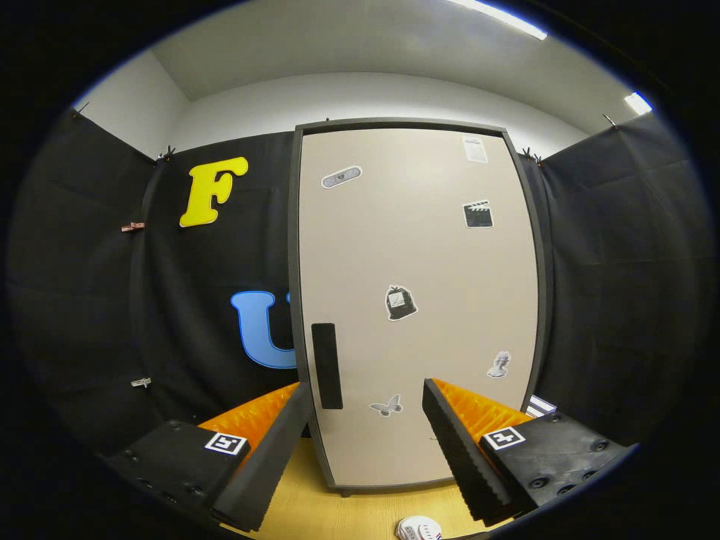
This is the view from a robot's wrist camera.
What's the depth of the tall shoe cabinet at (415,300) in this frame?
30.1 centimetres from the camera.
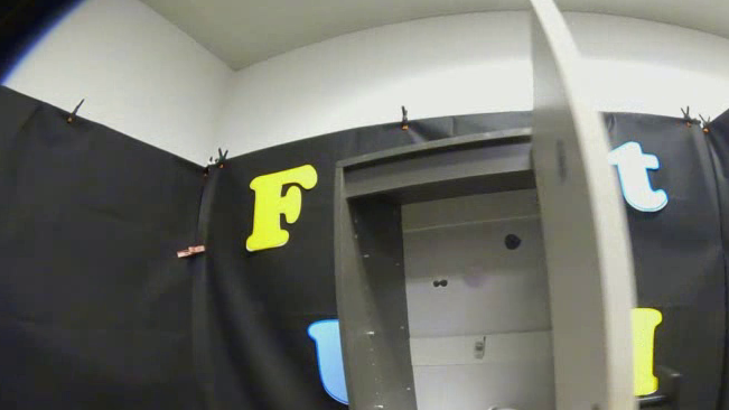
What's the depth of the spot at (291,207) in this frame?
113.5 centimetres from the camera.
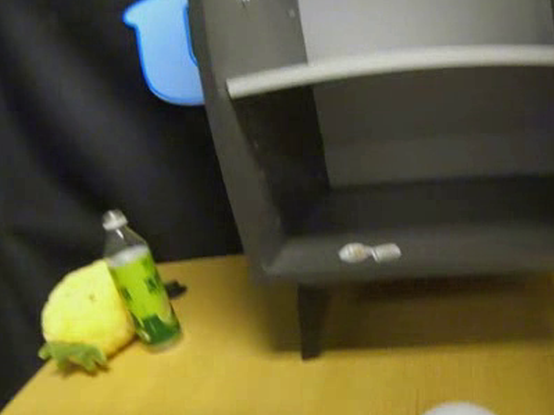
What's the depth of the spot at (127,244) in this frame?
50.3 centimetres from the camera.
